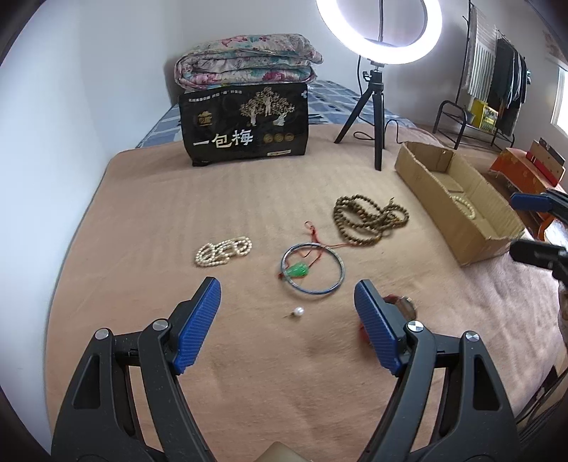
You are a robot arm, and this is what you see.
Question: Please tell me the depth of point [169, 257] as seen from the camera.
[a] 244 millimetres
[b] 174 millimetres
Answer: a

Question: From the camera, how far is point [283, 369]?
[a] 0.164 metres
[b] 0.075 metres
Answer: a

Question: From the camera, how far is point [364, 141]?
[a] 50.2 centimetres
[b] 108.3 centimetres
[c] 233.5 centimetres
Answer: a

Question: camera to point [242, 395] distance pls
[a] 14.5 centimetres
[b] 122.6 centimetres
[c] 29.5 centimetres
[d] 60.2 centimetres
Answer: a

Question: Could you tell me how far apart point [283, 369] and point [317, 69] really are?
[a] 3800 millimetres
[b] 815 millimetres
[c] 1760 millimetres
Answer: c

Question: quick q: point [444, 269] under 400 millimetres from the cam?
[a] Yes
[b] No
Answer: a

